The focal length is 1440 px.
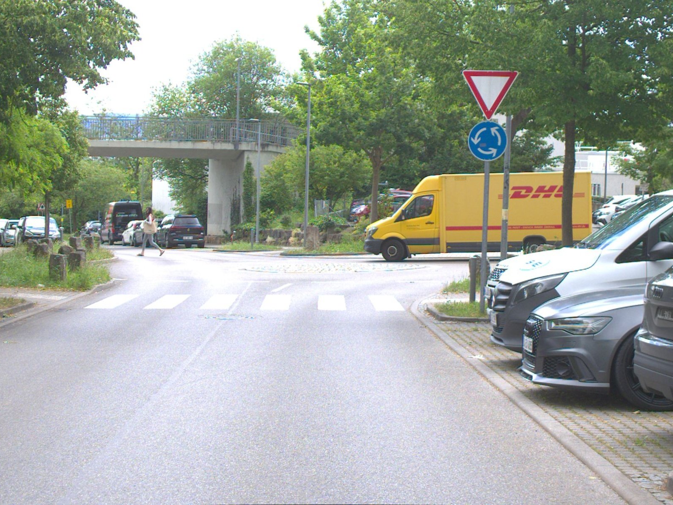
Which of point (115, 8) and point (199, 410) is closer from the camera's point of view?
point (199, 410)

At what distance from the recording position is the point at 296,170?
238ft

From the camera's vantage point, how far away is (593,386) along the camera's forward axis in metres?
11.4

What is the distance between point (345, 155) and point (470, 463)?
191 feet

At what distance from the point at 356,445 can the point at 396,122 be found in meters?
44.1

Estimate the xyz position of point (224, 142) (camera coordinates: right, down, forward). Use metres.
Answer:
(-5.93, -5.75, 76.21)

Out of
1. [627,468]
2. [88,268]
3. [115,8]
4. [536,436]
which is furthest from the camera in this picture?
[88,268]

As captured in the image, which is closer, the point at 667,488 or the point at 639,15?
the point at 667,488

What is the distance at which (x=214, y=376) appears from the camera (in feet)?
47.4

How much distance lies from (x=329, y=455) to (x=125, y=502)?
1.89 meters

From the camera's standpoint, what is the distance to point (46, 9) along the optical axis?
19876mm

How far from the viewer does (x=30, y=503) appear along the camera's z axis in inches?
318

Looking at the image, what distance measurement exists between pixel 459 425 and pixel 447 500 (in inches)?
118

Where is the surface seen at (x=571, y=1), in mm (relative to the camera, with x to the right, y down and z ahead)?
(3591, -3796, 22026)

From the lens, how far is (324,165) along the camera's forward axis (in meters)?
67.4

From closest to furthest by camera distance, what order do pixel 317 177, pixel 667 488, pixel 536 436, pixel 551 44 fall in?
pixel 667 488, pixel 536 436, pixel 551 44, pixel 317 177

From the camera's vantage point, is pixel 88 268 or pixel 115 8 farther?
pixel 88 268

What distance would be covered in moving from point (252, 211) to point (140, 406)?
217ft

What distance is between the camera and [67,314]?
22983 millimetres

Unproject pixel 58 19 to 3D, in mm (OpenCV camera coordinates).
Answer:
(-3837, -3194, 19801)

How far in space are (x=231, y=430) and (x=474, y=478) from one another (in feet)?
8.10

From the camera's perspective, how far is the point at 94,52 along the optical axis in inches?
867

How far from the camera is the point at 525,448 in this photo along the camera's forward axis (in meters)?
9.97
